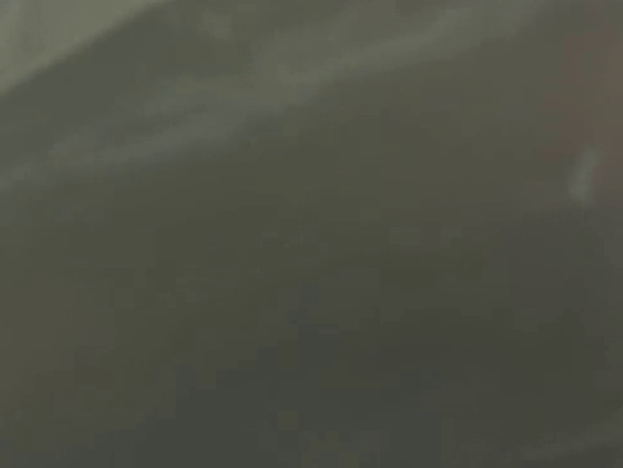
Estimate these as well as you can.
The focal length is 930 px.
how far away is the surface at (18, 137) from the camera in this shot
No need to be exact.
18 centimeters
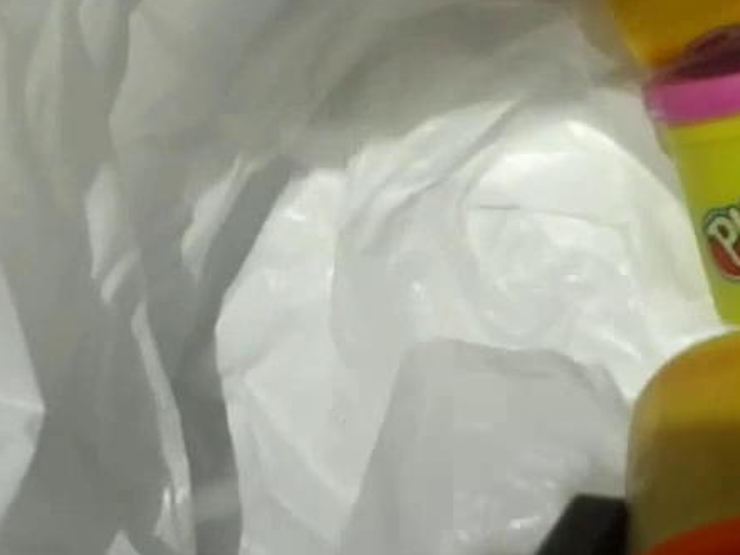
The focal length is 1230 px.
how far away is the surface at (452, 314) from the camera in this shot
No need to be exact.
32 centimeters
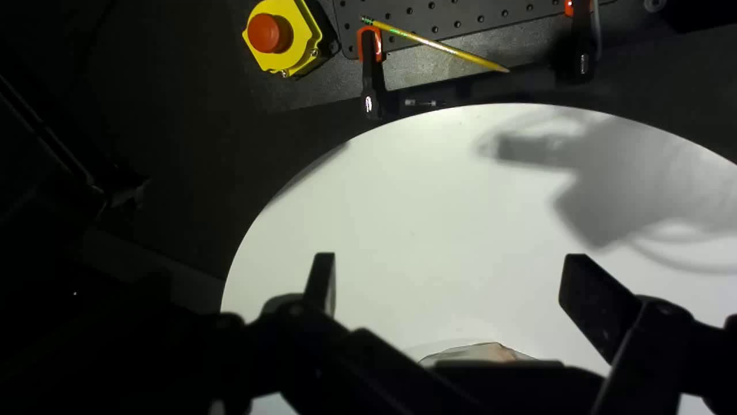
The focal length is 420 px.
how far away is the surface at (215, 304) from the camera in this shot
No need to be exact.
188 centimeters
